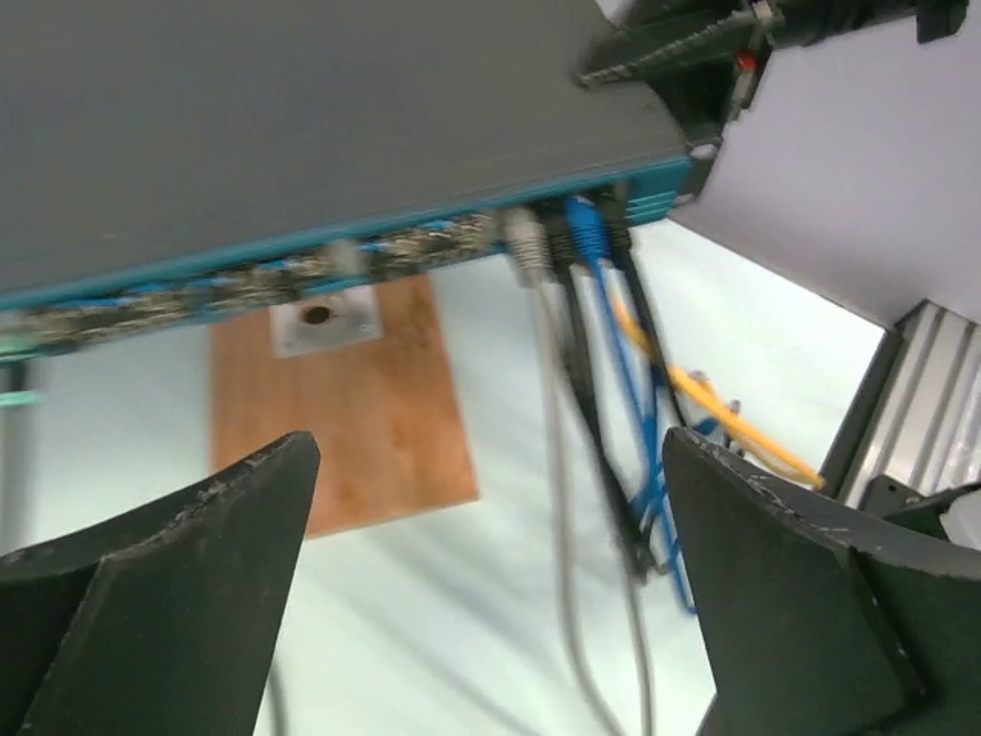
> Whether the switch at (x=307, y=108) is to the gripper's right.
No
> How far away from the viewer does the switch at (x=307, y=108) sit? Round it.
28 cm
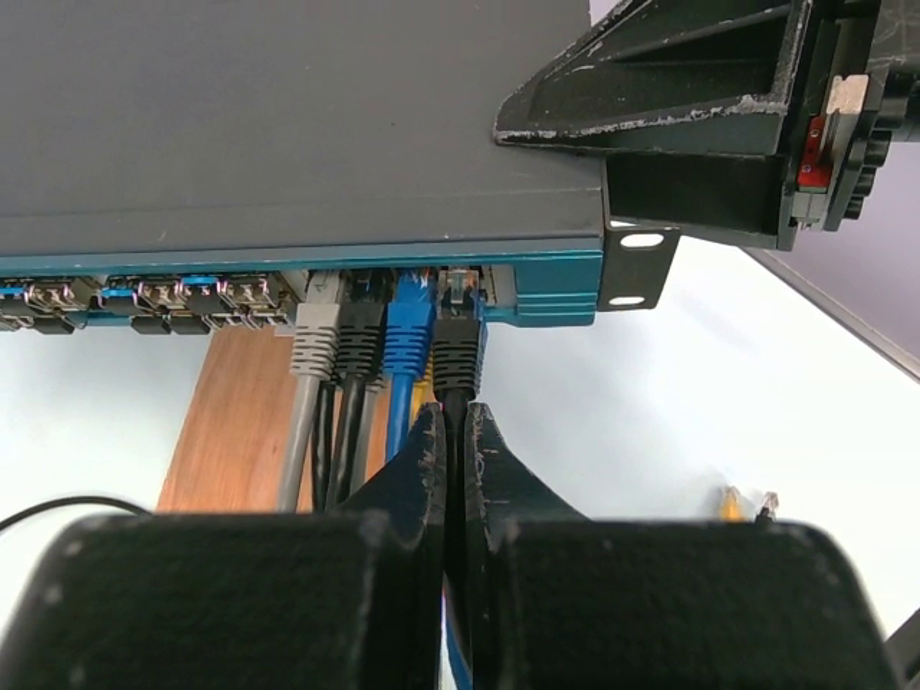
> Whether the switch at (x=288, y=115) is to the gripper's right.
No
> How far away from the viewer does the black plug at (x=457, y=352) sit? Round it.
15 cm
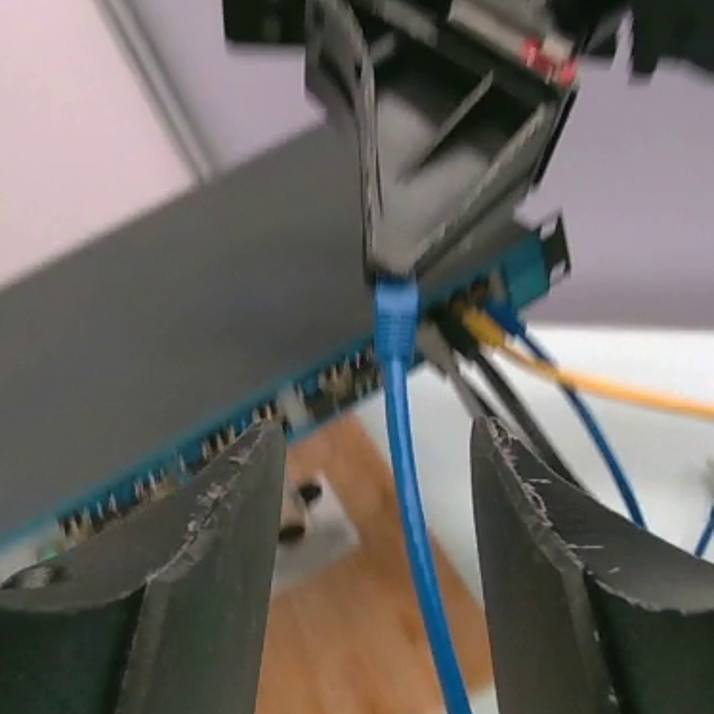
> How far away from the viewer does the plug at (x=392, y=312) sit? Round it.
22 cm
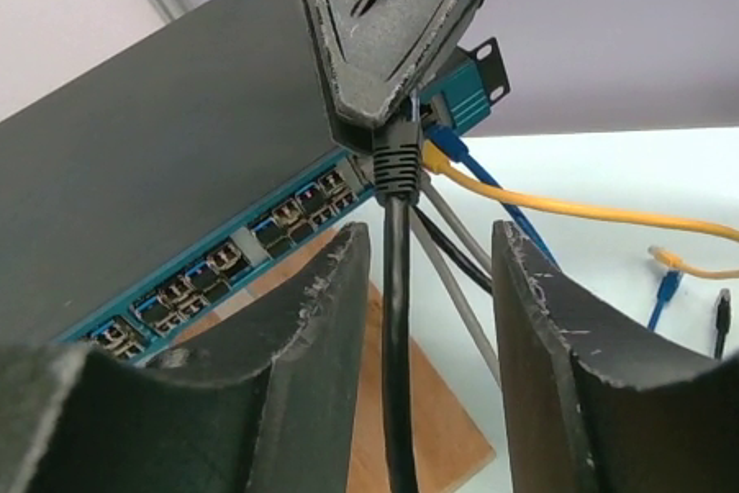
> How far away from the viewer does the plug at (x=395, y=159) sit? Round it.
17 cm
